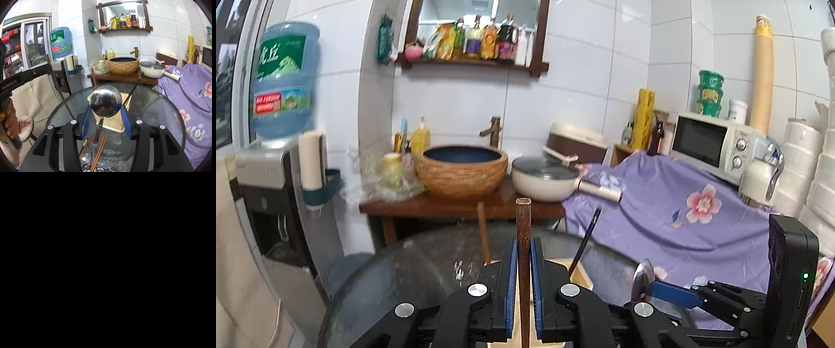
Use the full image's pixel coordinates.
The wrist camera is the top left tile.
Q: distance between the woven basin at pixel (123, 65) and the cream utensil holder at pixel (115, 124)?
61.9 cm.
For the woven basin at pixel (123, 65) and the brown stick at pixel (94, 80), how much farther from the camera is the first?
47.2 cm.
i need the depth for the white pan at pixel (152, 70)
65.9 cm.
Tell me how far into the scene pixel (111, 63) sits, measured from the camera.
84.7 cm.
